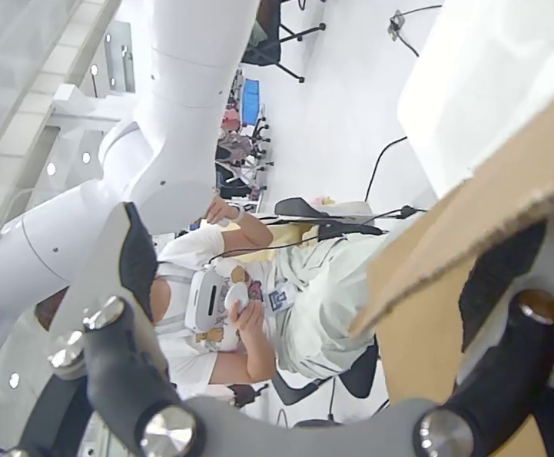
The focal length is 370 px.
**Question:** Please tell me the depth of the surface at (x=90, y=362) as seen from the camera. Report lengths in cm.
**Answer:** Approximately 7.7 cm.

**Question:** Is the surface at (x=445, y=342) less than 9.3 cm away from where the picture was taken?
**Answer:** No.

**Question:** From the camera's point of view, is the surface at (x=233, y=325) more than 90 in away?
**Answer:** No.

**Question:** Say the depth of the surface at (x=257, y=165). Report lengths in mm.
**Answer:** Approximately 4293 mm.

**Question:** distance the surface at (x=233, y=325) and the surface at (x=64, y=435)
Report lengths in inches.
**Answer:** Approximately 39.0 in.

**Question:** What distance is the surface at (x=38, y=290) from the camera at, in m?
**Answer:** Approximately 0.423 m.

